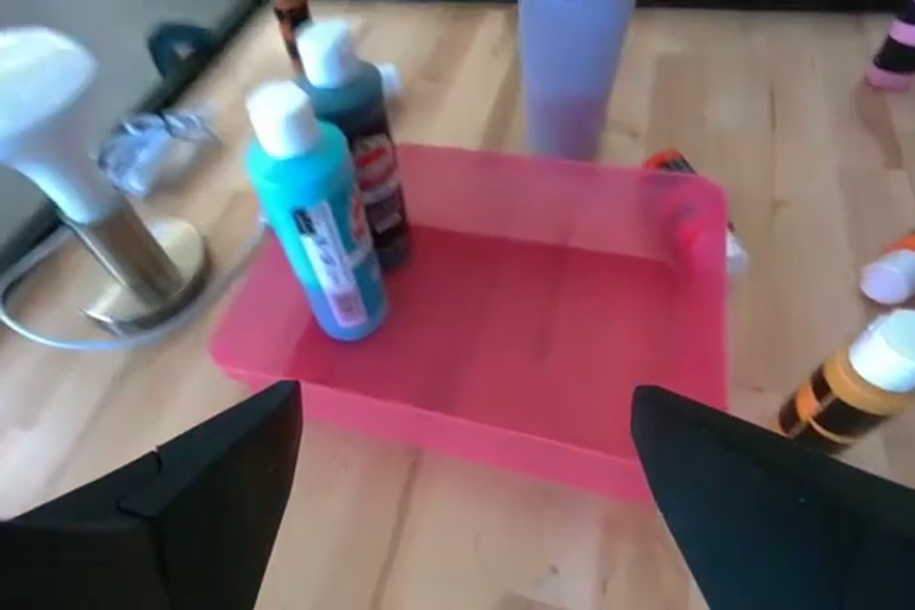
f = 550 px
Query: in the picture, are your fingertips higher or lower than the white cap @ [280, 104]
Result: In the picture, the fingertips appear lower than the white cap @ [280, 104].
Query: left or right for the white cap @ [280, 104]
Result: From what I can see, left.
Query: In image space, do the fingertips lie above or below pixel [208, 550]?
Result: In the photo, the fingertips are above pixel [208, 550].
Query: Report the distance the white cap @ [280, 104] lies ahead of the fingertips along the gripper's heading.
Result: About 15.6 centimeters along the axis.
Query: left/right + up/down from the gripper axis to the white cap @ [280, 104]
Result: It's 7.0 centimeters to the left and 5.8 centimeters up in the gripper's frame.
